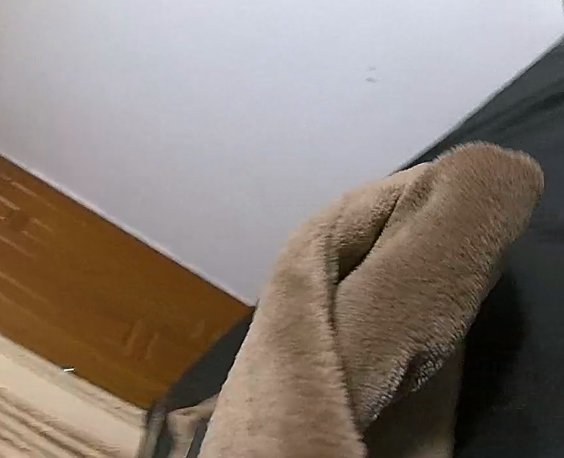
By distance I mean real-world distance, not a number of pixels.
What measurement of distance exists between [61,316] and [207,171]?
0.827m

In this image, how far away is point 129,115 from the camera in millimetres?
1515

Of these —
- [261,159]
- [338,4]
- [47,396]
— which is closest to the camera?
[47,396]

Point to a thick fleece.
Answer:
[332,385]

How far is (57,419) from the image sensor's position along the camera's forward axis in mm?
932

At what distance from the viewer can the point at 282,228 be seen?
174.9 cm

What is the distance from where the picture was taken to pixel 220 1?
1.252 metres

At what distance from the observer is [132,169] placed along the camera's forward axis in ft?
5.439

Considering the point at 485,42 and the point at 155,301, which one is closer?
the point at 485,42

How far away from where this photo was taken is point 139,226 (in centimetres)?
183.4

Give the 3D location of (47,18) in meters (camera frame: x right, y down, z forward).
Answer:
(-0.915, -0.930, 1.275)

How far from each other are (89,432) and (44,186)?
124.7 cm

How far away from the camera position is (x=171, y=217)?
179.0 centimetres

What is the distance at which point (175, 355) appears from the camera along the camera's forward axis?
1602mm

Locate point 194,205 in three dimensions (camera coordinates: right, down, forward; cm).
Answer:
(-37.9, -10.9, 174.0)

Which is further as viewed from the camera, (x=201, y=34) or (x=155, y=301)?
(x=155, y=301)

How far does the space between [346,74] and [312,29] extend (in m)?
0.203

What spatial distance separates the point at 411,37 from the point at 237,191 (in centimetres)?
92.8
